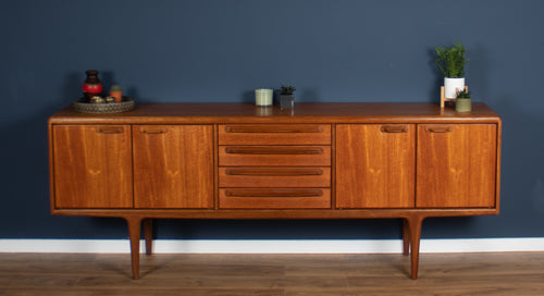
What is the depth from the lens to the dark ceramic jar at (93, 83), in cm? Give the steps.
Edge pixels: (89, 69), (89, 101)
Actual span parallel to the image plane ≈ 15.2 cm
Span in pixels = 101 - 69 = 32 px
Focal length ≈ 740 px
Depth = focal length · actual span / span in pixels = 740 · 15.2 / 32 = 351.5 cm
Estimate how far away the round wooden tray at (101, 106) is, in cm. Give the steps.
Edge pixels: (73, 106), (135, 103)
Actual span parallel to the image plane ≈ 28.7 cm
Span in pixels = √((135 - 73)² + (106 - 103)²) = 62 px
Depth = focal length · actual span / span in pixels = 740 · 28.7 / 62 = 342.5 cm
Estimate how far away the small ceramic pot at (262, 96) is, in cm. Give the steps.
Edge pixels: (254, 97), (273, 97)
Actual span parallel to the image plane ≈ 9.0 cm
Span in pixels = 273 - 254 = 19 px
Depth = focal length · actual span / span in pixels = 740 · 9.0 / 19 = 350.5 cm
